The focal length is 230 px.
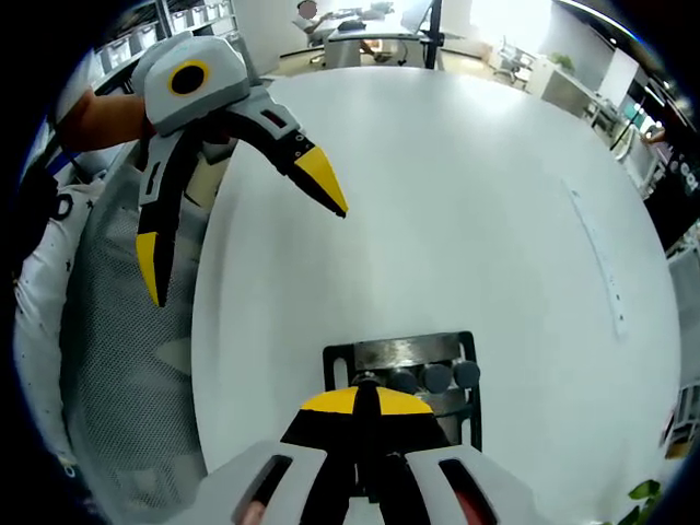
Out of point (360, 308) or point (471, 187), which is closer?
point (360, 308)

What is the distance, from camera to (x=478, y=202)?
9.98 inches

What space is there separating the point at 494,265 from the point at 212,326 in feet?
1.032

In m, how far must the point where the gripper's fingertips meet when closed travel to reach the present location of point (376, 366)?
0.029

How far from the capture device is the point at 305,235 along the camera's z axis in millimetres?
245

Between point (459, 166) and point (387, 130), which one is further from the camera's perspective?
point (387, 130)

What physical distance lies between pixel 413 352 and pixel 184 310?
0.268 metres

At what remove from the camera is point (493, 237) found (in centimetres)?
23.6

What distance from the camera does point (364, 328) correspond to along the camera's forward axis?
20.8cm

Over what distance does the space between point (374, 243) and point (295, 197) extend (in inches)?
4.54

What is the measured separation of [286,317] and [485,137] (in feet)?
1.351

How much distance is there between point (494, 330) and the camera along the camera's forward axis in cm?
20.0

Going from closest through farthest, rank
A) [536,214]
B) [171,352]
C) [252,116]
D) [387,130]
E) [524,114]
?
[252,116], [171,352], [536,214], [387,130], [524,114]

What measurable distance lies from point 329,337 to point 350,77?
567mm

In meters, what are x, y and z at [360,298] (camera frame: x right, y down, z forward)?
(0.001, 0.020, 0.218)

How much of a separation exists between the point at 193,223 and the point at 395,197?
26.7 cm

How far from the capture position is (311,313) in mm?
215

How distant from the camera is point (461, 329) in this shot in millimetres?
203

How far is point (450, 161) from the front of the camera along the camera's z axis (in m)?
0.281

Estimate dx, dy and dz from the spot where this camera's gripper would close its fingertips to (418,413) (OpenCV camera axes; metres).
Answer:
(0.019, -0.008, -0.048)

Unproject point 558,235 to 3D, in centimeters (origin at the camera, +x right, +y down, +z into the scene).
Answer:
(28.0, -5.8, 23.6)

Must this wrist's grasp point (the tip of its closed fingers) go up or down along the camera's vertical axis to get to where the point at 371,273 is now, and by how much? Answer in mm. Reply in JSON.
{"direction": "up", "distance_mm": 65}

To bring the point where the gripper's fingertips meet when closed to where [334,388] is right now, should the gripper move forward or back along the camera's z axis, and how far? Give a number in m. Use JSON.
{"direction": "forward", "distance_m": 0.061}

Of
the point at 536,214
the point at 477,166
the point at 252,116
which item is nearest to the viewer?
the point at 252,116

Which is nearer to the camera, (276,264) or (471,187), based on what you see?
(276,264)

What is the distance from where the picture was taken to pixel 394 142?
0.971ft

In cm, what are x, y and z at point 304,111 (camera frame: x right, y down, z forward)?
(-10.3, -30.9, 34.4)
